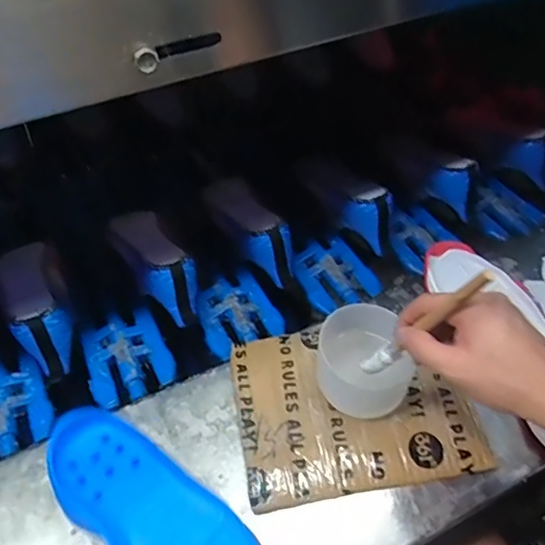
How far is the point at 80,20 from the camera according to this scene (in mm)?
721

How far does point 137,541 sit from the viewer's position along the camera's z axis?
0.357 meters

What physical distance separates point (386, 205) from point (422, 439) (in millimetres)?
293

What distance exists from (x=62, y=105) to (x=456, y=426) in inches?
27.38

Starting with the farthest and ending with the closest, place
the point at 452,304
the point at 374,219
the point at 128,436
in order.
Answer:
1. the point at 374,219
2. the point at 128,436
3. the point at 452,304

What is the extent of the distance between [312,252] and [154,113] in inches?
16.43

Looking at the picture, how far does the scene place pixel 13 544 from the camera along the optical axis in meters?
0.453

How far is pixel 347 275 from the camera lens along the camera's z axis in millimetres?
697

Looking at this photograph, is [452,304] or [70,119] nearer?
[452,304]

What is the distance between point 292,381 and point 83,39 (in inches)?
22.32

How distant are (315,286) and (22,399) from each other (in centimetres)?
37.4

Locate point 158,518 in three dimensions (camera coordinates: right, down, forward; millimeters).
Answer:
(-82, 175, 369)

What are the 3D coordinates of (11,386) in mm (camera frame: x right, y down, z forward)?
(-298, 129, 589)

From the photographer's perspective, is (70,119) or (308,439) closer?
(308,439)

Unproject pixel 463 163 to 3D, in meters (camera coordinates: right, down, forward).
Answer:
(0.267, -0.152, 0.722)

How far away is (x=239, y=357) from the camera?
22.17 inches

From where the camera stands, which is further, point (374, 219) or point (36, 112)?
point (36, 112)

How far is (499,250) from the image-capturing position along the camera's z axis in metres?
0.705

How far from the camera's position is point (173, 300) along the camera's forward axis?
0.595 m

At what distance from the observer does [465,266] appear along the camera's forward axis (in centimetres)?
62.4

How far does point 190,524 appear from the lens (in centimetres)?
36.4

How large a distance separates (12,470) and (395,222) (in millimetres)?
573

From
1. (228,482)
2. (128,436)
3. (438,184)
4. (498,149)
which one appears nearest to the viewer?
(128,436)
